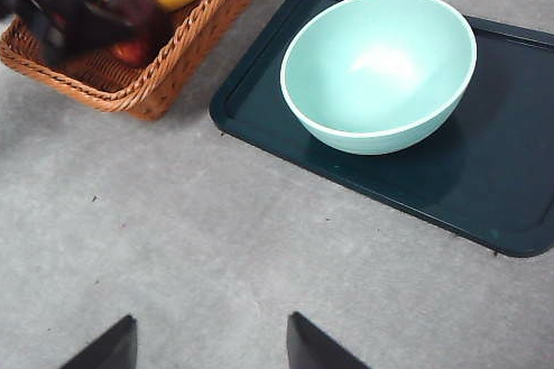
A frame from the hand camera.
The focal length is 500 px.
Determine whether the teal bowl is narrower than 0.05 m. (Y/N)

N.

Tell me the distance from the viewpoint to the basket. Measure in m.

0.386 m.

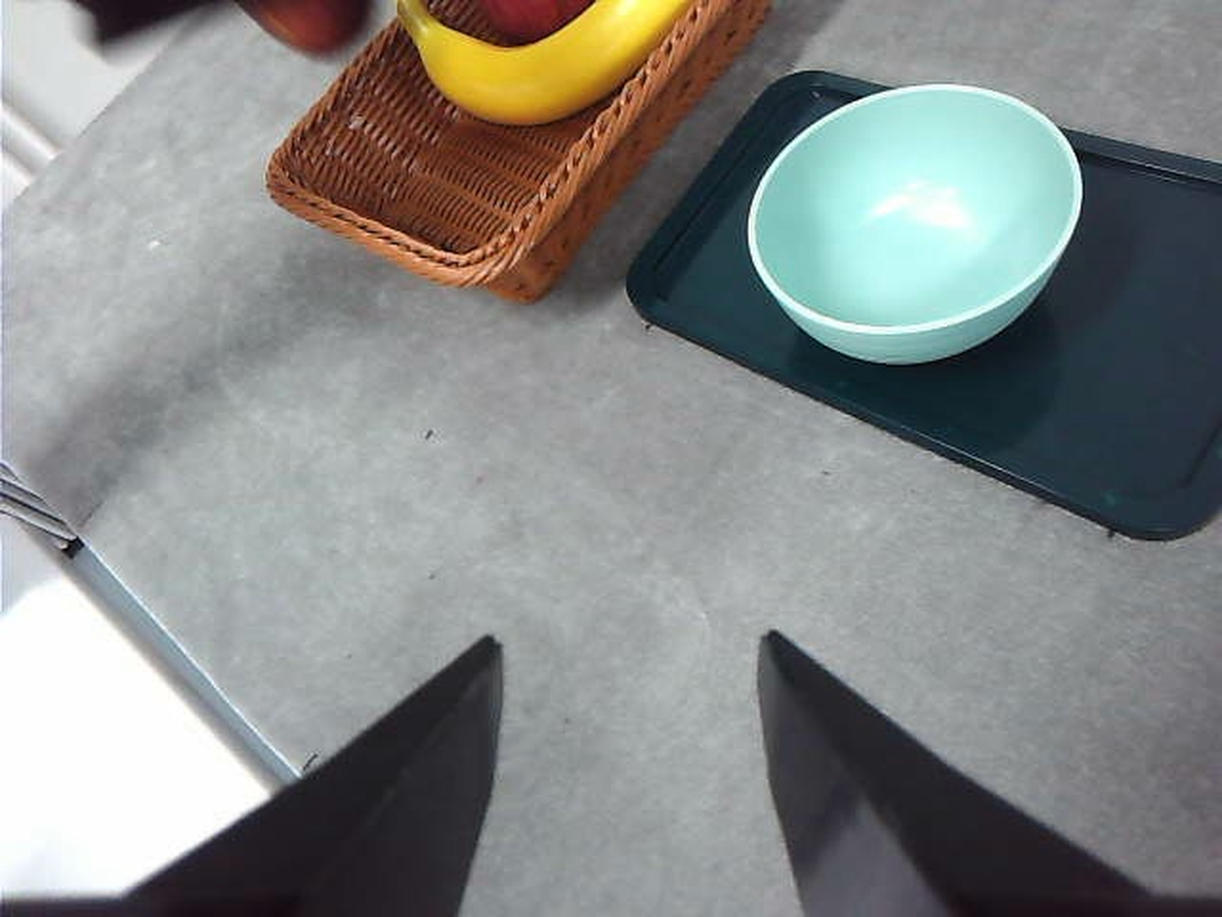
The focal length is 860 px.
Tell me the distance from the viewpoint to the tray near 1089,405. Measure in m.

0.327 m.

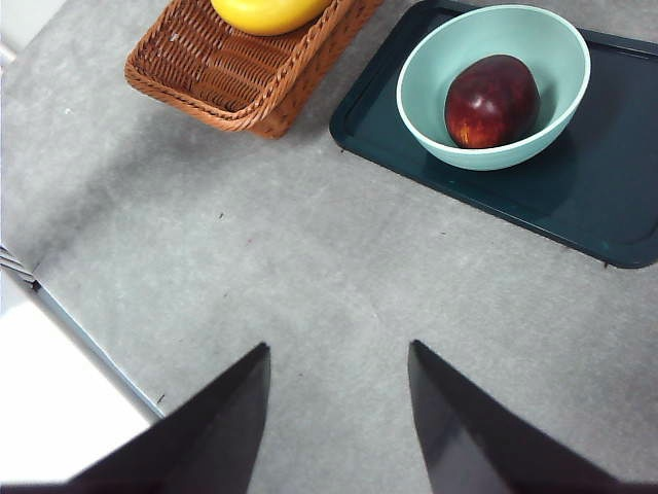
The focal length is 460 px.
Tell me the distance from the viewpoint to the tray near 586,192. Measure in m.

0.308 m.

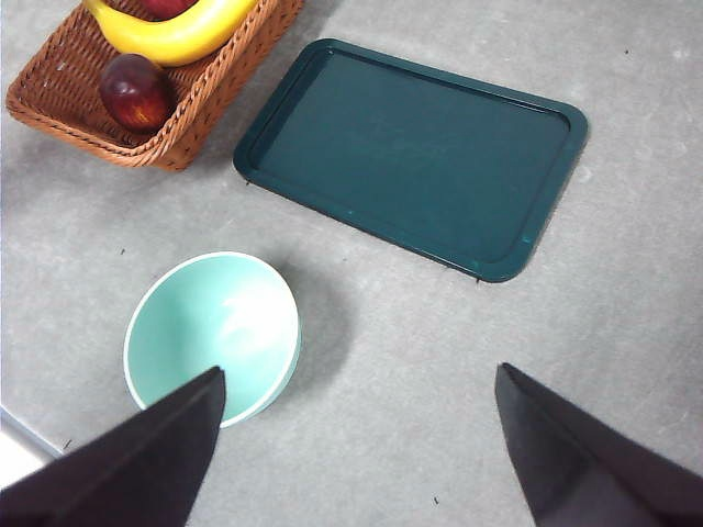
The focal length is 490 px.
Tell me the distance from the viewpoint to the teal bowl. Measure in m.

0.389 m.

